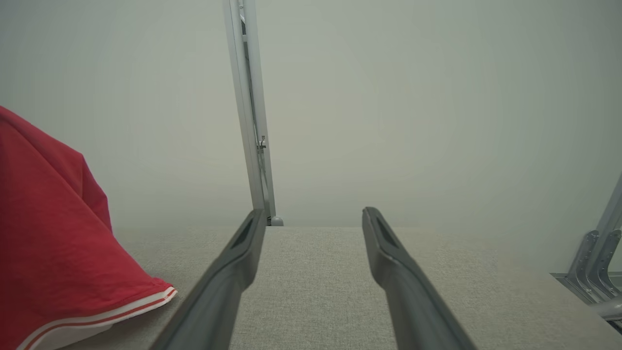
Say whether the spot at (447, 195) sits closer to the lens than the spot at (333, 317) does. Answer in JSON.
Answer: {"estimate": false}
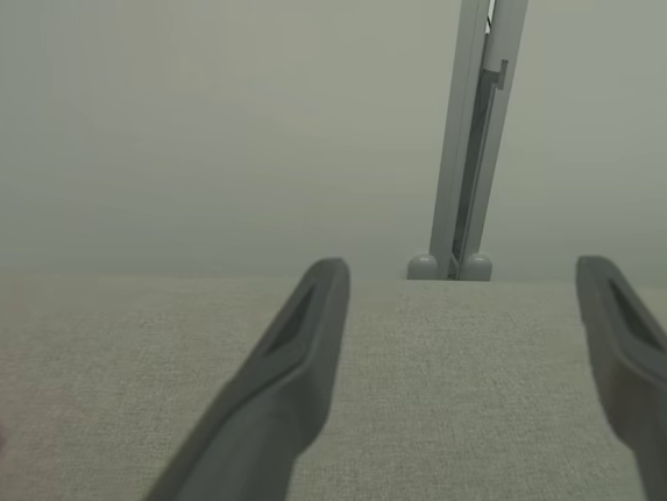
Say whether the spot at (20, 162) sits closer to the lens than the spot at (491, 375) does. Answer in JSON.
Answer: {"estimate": false}
